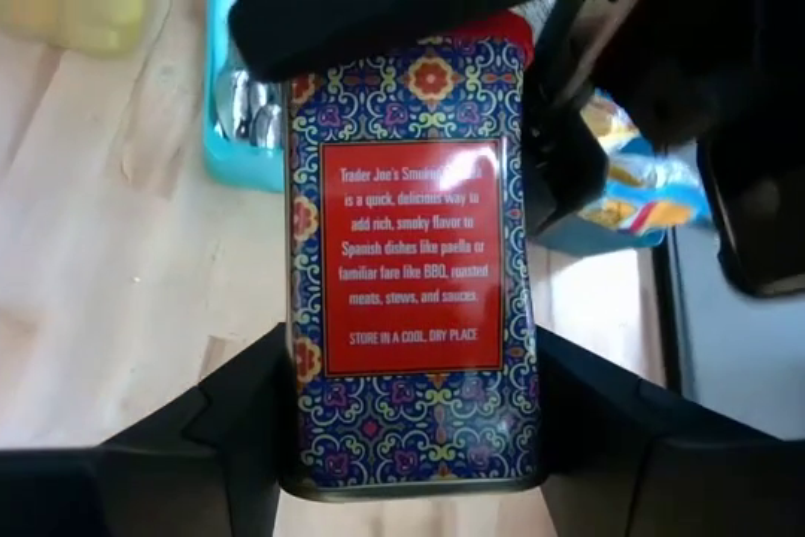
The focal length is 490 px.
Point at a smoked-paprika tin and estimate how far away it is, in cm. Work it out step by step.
Pixel: (413, 322)
Endpoints: (289, 271), (526, 264)
Apparent size = sqrt((526 - 289)^2 + (271 - 264)^2) = 237 px
Actual size ≈ 3.9 cm
Depth = focal length * actual size / apparent size = 490 * 3.9 / 237 = 8.1 cm
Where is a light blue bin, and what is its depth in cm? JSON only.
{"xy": [246, 166], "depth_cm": 29.7}
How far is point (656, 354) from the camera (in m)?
0.45
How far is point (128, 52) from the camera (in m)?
0.32
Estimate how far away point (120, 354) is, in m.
0.27
